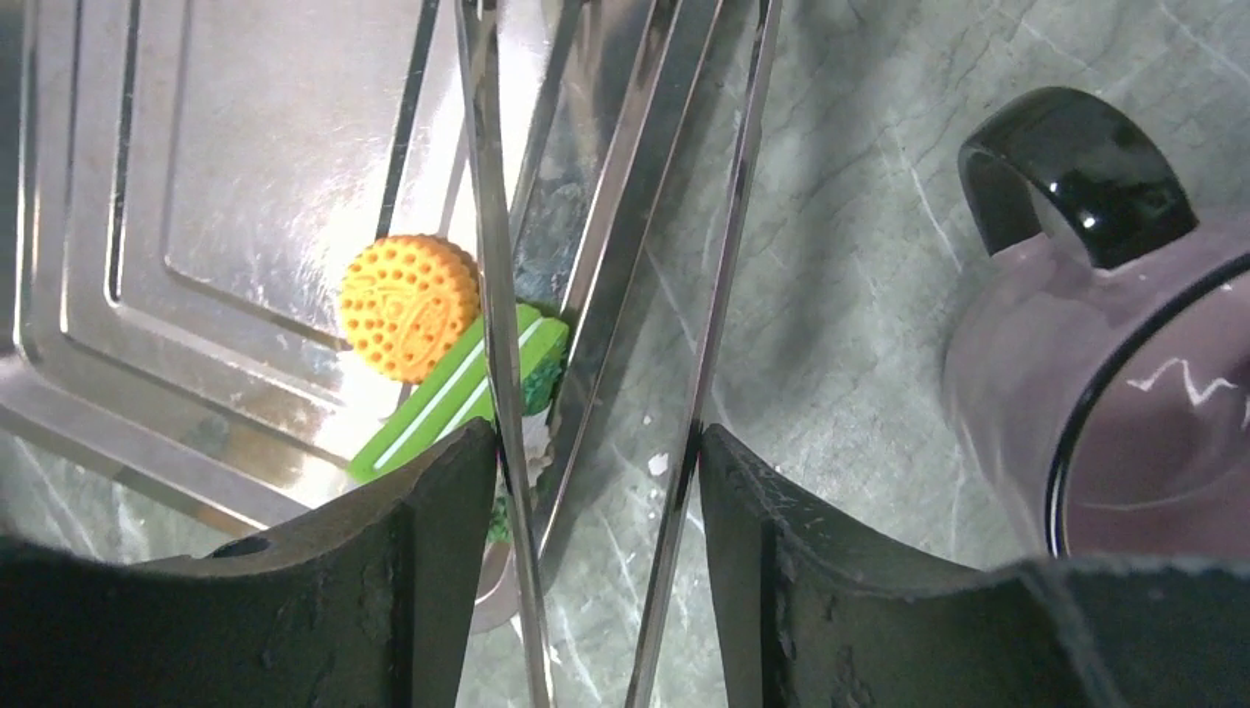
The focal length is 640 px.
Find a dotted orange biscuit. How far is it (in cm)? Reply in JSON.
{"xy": [410, 306], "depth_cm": 20.3}
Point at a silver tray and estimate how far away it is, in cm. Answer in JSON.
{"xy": [232, 133], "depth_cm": 21.8}
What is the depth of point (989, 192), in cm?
13.8
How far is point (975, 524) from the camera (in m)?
0.190
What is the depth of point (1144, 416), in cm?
16.4
